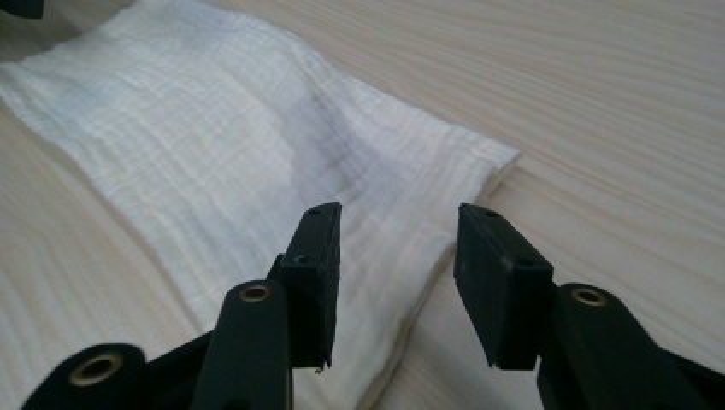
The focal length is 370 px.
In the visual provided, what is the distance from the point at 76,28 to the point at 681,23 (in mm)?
412

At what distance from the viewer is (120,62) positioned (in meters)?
0.248

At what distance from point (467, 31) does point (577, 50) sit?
65 mm

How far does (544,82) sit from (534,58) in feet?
0.070

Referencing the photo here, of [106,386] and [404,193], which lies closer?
[106,386]

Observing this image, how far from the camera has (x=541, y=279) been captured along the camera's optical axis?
0.064m

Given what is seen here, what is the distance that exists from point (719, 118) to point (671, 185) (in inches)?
2.14

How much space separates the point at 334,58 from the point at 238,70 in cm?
6.0

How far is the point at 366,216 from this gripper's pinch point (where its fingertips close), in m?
0.054

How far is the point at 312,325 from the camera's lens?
2.87 inches

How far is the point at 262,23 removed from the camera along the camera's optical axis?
0.257 metres

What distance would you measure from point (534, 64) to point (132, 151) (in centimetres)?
23.0

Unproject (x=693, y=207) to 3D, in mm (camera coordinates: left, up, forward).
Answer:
(-140, -1, 156)

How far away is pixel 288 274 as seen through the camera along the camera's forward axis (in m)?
0.071

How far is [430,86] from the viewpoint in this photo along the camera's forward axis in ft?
0.688

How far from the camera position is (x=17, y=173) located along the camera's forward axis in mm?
199

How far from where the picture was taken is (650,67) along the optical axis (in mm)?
205

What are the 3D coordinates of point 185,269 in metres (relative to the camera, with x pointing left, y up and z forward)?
(0.075, -0.028, 0.159)

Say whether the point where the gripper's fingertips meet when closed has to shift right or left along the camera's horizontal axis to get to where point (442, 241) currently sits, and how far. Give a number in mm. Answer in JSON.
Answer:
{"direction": "right", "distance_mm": 25}

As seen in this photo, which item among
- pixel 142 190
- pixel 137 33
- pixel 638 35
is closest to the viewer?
pixel 142 190

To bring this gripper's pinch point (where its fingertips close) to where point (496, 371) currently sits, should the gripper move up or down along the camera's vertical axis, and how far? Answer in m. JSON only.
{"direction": "down", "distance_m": 0.051}

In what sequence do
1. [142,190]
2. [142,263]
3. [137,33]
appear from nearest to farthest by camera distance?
[142,263] < [142,190] < [137,33]

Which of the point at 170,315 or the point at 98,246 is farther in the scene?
the point at 98,246

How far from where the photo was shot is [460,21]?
0.795 feet

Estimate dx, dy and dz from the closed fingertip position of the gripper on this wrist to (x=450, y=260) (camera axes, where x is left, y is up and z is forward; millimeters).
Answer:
(-27, -16, 39)

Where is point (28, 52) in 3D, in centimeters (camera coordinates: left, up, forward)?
(23.9, 11.0, 26.5)

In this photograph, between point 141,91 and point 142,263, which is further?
point 141,91
